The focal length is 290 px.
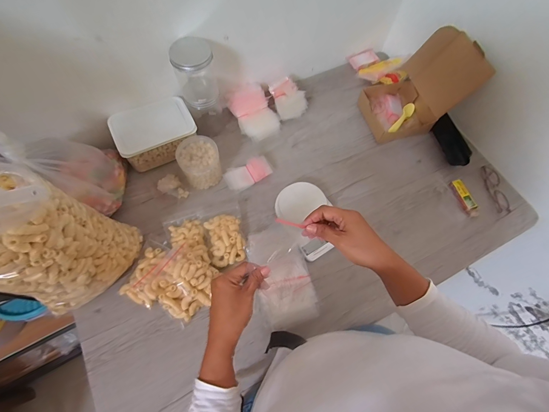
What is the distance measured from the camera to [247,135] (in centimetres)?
77.9

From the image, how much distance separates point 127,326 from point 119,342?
3.3 cm

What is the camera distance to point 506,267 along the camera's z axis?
0.935 meters

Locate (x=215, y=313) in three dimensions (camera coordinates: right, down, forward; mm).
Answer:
(-82, 148, 395)

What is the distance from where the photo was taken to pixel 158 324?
0.601 m

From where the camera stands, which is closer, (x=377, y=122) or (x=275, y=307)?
(x=275, y=307)

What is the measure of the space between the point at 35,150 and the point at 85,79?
181 millimetres

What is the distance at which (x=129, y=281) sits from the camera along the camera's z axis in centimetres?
61.3

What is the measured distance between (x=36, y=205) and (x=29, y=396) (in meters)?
1.173

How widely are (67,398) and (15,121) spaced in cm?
114.0

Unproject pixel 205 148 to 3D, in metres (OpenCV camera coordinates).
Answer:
(-0.165, -0.138, 0.686)

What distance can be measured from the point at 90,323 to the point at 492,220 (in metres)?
0.955

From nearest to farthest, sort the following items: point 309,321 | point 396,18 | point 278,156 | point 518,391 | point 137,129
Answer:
point 518,391 < point 309,321 < point 137,129 < point 278,156 < point 396,18

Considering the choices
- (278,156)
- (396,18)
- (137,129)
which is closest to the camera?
(137,129)

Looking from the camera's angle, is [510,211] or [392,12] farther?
[392,12]

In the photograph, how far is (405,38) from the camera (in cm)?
85.4

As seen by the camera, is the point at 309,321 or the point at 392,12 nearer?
the point at 309,321

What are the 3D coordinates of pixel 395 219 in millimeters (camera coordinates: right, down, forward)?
(309, 34, 735)

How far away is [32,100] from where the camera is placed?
1.937 feet

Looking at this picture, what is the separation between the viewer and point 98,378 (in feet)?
1.828

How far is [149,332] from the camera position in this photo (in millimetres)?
594

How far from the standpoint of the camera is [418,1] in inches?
30.37

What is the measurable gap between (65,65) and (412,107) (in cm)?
84.7
